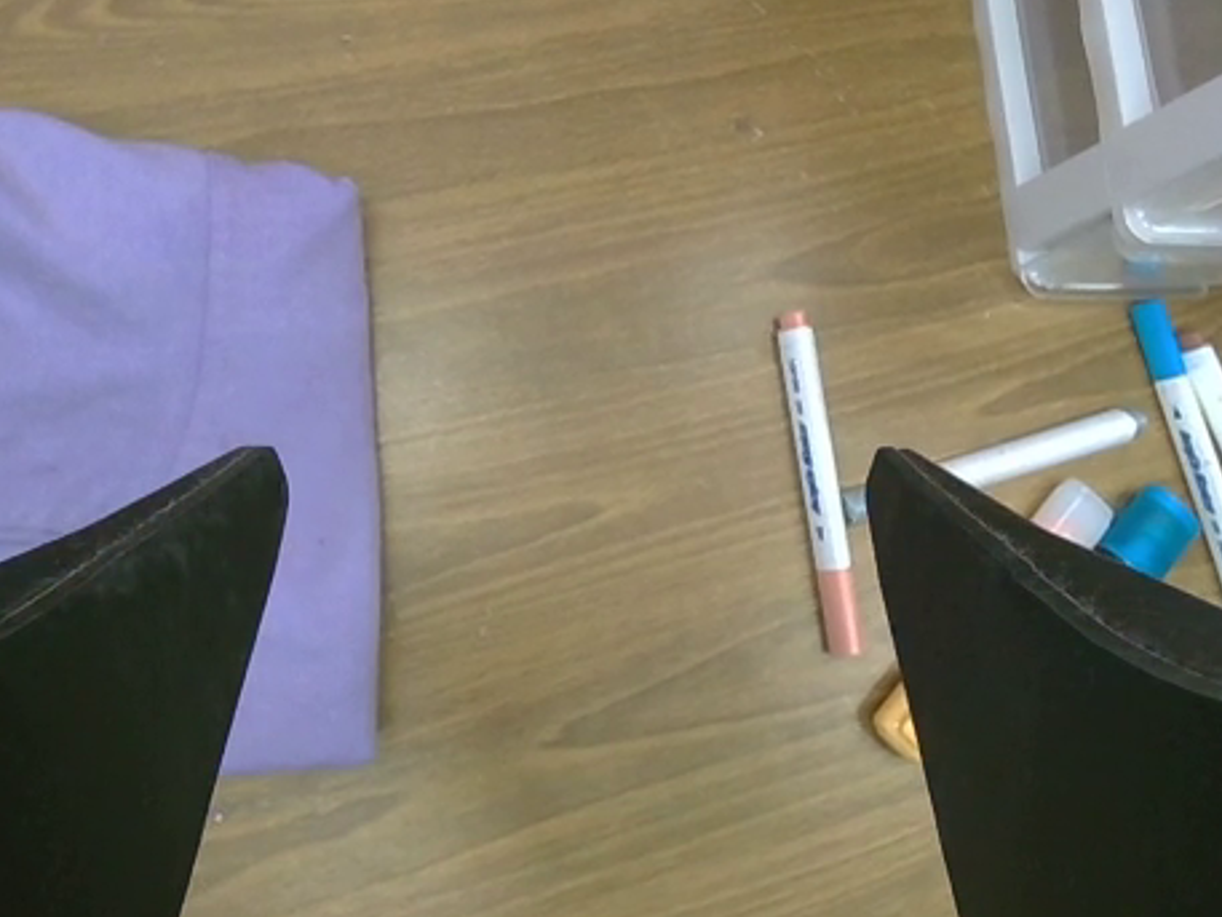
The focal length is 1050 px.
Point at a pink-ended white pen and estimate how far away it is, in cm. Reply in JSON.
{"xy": [803, 378], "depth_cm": 37.5}
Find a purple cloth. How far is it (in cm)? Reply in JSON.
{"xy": [25, 314], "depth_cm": 31.2}
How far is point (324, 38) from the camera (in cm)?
37.7
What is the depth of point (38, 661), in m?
0.088
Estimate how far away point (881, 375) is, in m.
0.389
